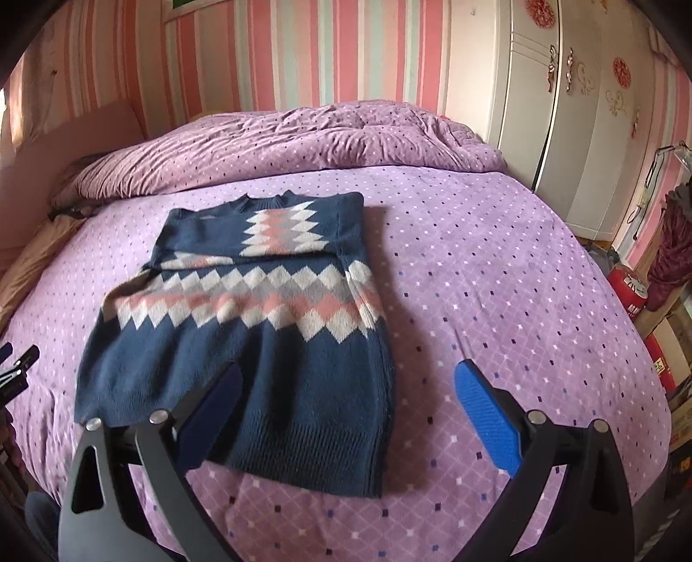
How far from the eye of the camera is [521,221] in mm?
561

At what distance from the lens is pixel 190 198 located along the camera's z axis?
0.707 metres

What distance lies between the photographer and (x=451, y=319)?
1.206 ft

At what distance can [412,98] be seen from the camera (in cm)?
136.5

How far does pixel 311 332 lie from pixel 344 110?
914 millimetres

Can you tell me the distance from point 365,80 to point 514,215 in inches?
52.42

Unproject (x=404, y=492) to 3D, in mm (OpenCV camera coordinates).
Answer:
(56, 204, 197)

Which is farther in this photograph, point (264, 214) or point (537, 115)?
point (537, 115)

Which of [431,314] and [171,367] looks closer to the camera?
[171,367]

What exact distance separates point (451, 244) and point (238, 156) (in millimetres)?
688

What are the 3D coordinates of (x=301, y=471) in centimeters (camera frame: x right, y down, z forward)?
(-4.4, 18.4, 21.1)

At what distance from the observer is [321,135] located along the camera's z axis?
2.517ft

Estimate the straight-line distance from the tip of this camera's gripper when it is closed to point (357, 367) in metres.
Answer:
0.184

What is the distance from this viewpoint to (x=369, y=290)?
1.233ft

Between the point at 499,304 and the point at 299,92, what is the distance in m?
1.650

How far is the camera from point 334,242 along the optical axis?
44.0 centimetres

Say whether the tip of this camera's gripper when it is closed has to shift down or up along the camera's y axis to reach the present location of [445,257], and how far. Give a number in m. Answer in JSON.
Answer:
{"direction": "up", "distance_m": 0.086}

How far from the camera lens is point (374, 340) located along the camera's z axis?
0.315 metres

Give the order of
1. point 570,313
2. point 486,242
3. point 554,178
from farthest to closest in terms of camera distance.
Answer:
point 554,178
point 486,242
point 570,313

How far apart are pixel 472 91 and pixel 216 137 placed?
1247mm

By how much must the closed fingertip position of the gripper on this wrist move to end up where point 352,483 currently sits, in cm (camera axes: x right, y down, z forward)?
(0.4, 15.0, 6.8)

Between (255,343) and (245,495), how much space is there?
0.617ft

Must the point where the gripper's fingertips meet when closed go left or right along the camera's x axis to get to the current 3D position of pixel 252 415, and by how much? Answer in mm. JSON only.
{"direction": "left", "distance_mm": 102}

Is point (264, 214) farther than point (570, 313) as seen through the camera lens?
Yes

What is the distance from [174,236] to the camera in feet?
1.535

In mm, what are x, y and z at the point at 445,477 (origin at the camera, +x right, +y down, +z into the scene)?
(100, 197, 203)

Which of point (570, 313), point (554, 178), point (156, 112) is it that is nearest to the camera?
point (570, 313)
